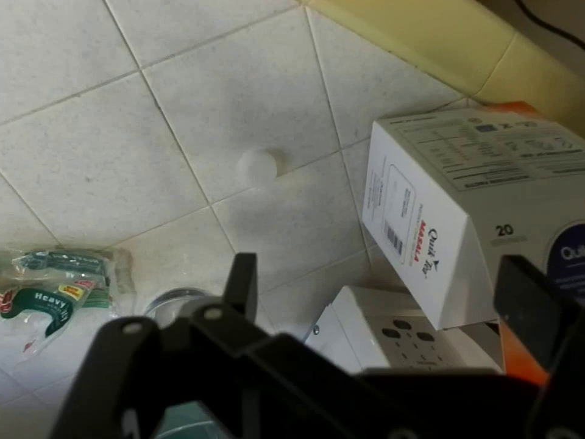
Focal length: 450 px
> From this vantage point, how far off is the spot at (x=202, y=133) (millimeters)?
311 mm
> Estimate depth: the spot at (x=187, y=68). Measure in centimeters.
28.4 cm
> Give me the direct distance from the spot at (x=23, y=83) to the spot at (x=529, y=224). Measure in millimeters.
299 mm
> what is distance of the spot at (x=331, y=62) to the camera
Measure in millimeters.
307 mm
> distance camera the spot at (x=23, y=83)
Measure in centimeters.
26.4 cm
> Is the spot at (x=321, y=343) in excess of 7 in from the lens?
yep
